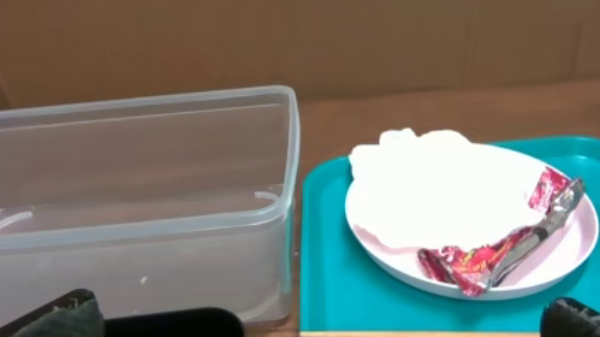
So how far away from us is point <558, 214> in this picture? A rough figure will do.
0.31 m
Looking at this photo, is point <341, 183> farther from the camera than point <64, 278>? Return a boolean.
true
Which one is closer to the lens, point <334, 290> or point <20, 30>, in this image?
point <334, 290>
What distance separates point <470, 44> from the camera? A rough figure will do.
0.57 m
